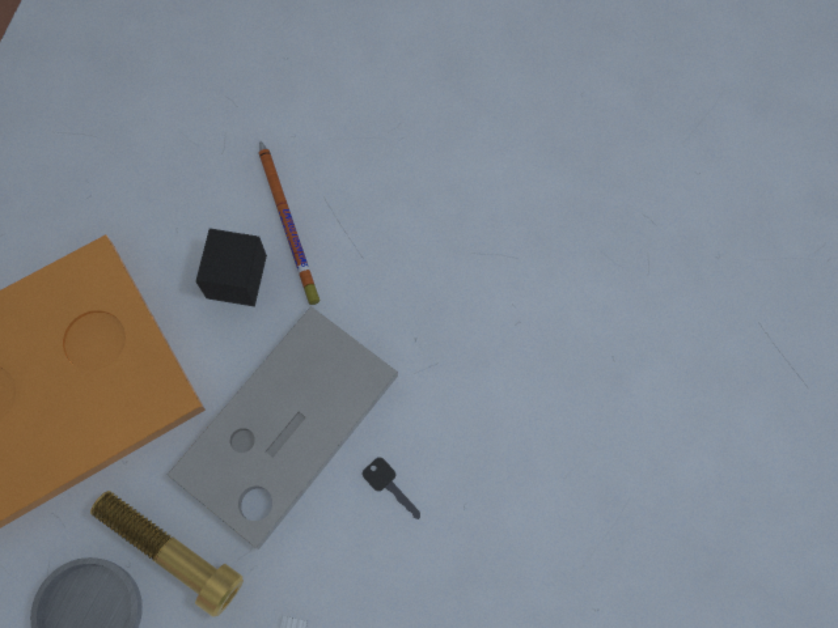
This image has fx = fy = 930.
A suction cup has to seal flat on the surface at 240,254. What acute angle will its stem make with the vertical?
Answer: 0 degrees.
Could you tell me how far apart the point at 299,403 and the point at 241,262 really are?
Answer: 4.2 in.
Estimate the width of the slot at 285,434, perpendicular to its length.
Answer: 0.3 in.
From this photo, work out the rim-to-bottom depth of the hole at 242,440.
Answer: 0.3 in.
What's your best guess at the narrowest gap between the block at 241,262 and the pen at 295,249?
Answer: 0.7 in.
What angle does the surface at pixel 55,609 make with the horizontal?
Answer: 0 degrees.
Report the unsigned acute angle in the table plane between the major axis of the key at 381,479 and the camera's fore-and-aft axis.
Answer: 47 degrees.
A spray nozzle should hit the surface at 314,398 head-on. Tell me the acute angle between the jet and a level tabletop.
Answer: 90 degrees.
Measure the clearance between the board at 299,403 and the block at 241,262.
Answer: 1.4 in.
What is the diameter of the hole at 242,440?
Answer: 0.7 in.
